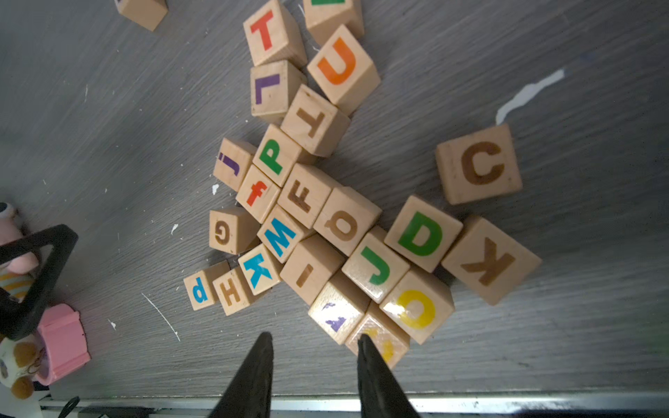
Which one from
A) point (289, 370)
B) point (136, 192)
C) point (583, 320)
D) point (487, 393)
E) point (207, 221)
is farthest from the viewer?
point (136, 192)

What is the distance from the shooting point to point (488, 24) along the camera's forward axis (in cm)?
12.5

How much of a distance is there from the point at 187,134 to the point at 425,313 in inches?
9.81

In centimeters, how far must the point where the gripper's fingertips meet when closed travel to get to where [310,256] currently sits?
6.3

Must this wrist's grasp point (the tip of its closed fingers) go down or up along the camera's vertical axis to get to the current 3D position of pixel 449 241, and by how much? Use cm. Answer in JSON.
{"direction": "up", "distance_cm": 3.6}

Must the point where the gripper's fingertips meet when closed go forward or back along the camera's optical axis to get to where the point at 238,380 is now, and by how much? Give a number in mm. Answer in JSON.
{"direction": "back", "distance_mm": 27}

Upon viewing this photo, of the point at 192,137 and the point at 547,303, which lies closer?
the point at 547,303

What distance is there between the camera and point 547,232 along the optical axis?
0.125 metres

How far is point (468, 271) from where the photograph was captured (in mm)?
116

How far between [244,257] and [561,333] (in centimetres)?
20.1

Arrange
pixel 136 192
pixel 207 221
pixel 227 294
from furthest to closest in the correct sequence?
pixel 136 192, pixel 207 221, pixel 227 294

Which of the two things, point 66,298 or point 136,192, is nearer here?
point 136,192

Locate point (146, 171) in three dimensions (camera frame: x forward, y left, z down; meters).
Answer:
(0.267, 0.204, -0.042)

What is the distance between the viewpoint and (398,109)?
149 mm

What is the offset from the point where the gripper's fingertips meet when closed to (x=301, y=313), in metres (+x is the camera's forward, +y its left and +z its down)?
(0.104, 0.021, 0.031)

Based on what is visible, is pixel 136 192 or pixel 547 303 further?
pixel 136 192

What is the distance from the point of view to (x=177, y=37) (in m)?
0.221

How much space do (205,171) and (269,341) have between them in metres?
0.188

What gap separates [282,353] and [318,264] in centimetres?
11.5

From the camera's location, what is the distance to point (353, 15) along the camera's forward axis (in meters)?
0.134

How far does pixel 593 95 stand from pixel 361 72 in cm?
11.2

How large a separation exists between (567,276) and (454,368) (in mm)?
83

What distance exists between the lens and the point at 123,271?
0.315 metres

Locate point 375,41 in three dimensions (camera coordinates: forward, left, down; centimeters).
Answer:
(14.9, -3.2, -10.0)

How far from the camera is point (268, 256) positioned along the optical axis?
0.170 meters

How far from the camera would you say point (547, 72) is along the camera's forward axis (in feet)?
0.388

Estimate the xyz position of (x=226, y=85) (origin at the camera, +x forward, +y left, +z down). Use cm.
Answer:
(20.4, 8.7, -10.1)
